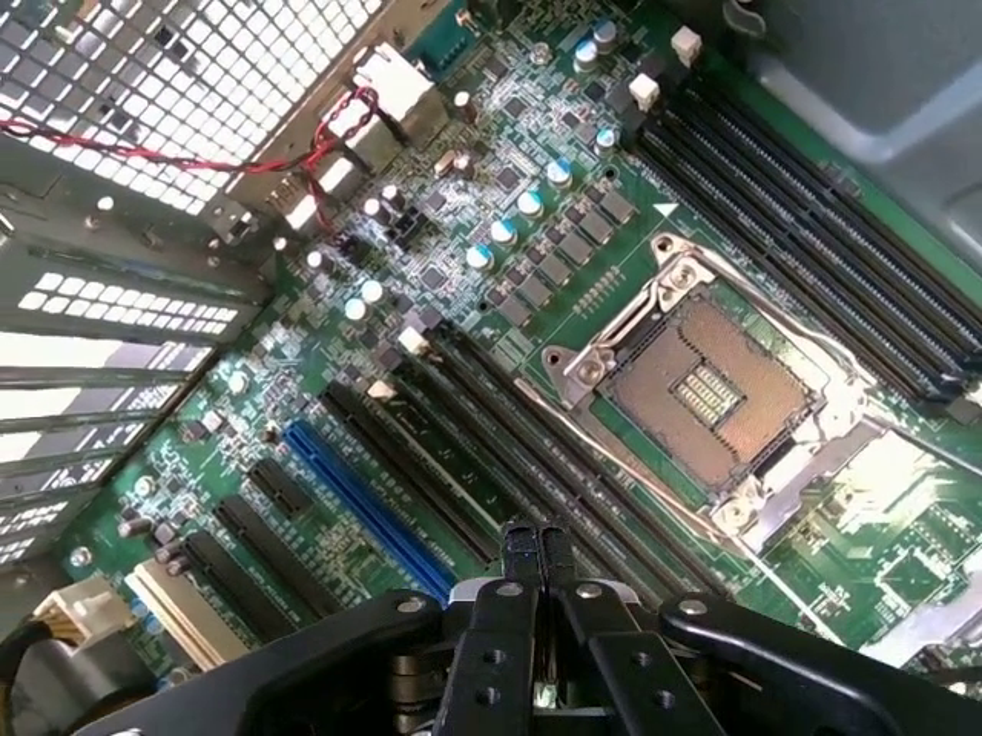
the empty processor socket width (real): 0.057 m.
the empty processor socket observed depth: 0.212 m.
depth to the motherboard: 0.215 m.
